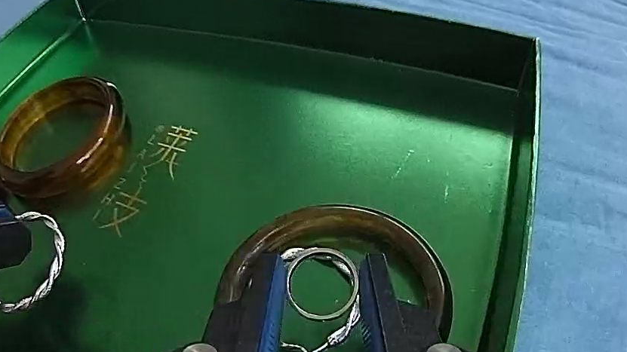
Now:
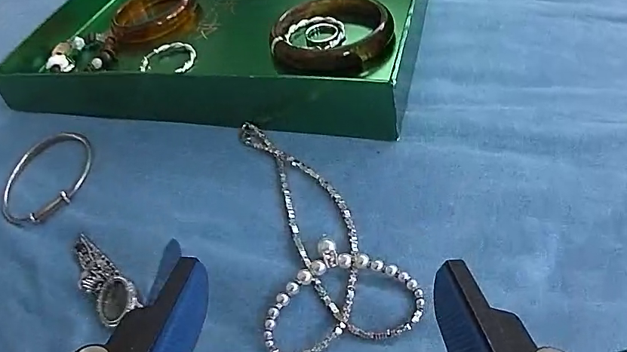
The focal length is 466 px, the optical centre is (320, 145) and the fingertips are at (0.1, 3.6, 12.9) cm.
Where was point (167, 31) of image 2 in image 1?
[67, 187]
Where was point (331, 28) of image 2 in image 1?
[336, 280]
